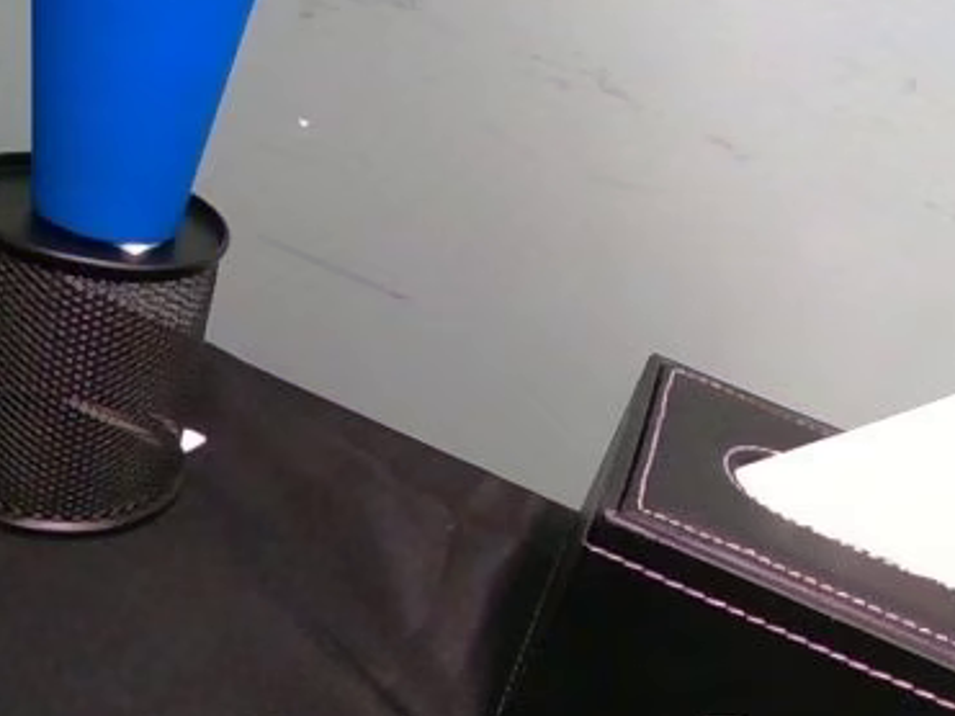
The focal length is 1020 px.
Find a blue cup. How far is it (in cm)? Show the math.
Pixel: (140, 9)
Opposite edges: (31, 56), (214, 111)
Size in the image = sqrt((214 - 31)^2 + (111 - 56)^2) = 191 px
True size ≈ 5.0 cm
Depth = focal length * true size / size in the image = 1020 * 5.0 / 191 = 26.7 cm
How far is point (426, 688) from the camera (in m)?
0.31
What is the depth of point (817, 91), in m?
0.58
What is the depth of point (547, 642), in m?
0.27
